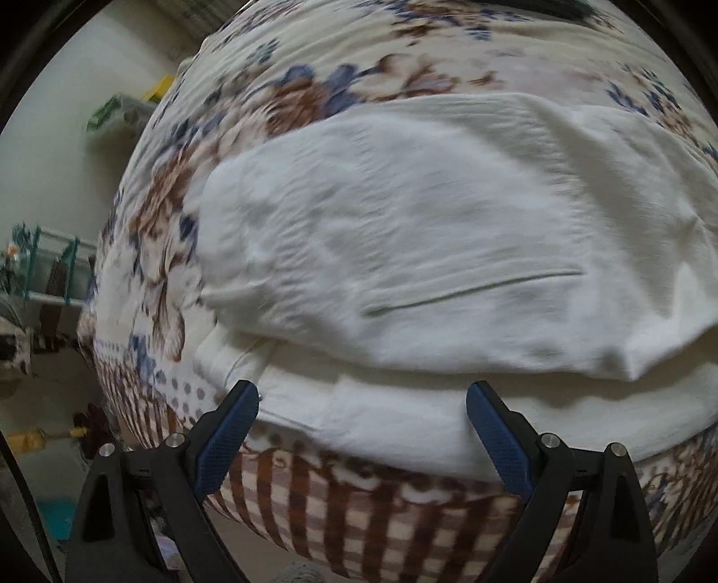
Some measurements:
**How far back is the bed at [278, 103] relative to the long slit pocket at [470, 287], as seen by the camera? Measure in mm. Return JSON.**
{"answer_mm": 99}

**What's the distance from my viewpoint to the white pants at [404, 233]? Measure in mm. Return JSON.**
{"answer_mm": 121}

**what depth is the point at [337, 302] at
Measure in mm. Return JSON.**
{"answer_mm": 125}

